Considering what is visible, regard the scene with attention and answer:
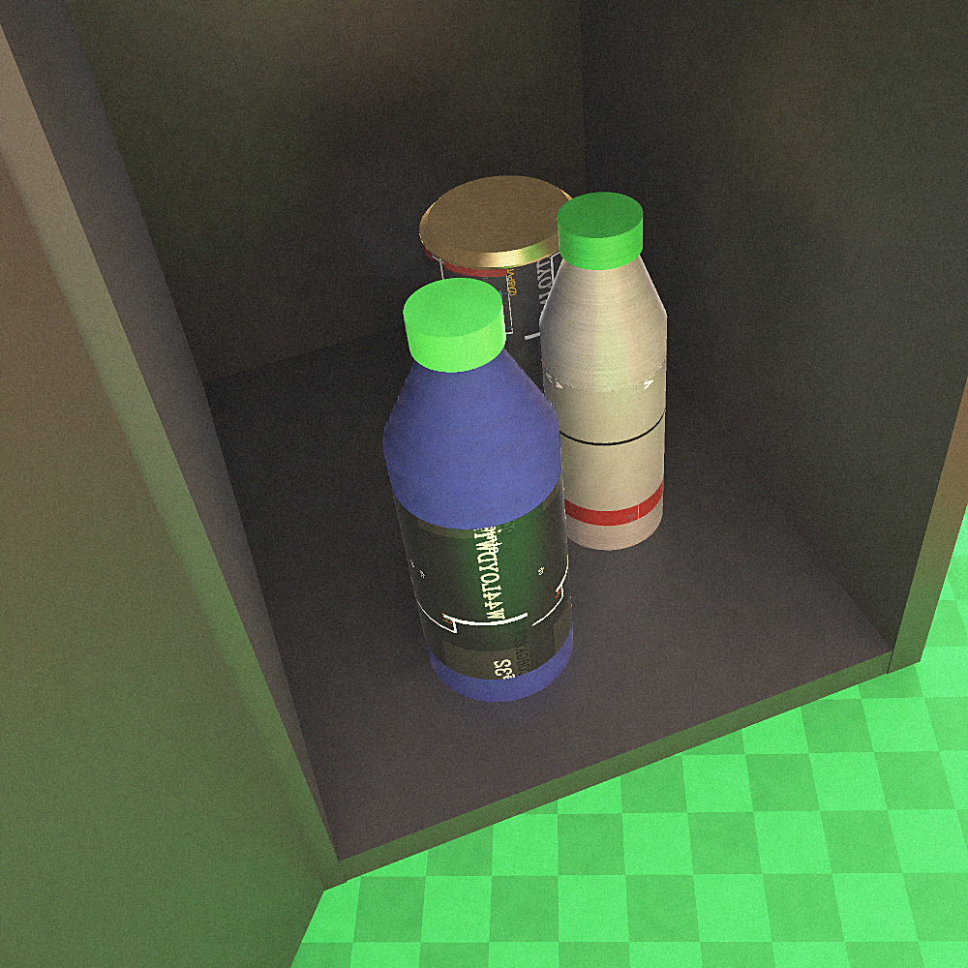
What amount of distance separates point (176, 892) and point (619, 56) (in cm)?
39.0

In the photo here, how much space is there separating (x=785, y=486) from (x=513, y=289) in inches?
5.70

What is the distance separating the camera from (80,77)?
374 millimetres

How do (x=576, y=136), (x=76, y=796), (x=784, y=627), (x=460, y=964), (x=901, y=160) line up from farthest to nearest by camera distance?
(x=576, y=136) → (x=784, y=627) → (x=460, y=964) → (x=901, y=160) → (x=76, y=796)

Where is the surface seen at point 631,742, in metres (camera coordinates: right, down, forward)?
(0.055, 0.096, 0.412)

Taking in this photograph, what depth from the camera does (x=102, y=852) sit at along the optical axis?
0.850 feet

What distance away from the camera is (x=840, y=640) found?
43.5 cm

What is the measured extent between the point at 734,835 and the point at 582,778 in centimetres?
5.7

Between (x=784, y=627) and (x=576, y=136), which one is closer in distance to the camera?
(x=784, y=627)

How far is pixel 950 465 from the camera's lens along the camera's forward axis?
36.0 centimetres

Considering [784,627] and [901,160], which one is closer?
[901,160]

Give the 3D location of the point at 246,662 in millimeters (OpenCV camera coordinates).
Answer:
(-65, 49, 305)

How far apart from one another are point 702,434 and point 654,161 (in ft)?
0.415

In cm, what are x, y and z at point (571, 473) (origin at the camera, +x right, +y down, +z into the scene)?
(3.6, -0.4, 45.5)

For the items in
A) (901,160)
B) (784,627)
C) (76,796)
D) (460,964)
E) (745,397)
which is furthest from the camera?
(745,397)

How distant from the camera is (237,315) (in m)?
0.570

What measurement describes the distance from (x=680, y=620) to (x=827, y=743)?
0.237ft

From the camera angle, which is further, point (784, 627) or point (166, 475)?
point (784, 627)

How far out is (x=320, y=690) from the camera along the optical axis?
44.2 cm

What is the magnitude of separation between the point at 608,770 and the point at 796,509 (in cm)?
14.1

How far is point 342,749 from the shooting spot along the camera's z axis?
42.2 cm

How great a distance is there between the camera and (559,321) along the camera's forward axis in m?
0.408

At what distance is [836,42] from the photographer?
1.125ft
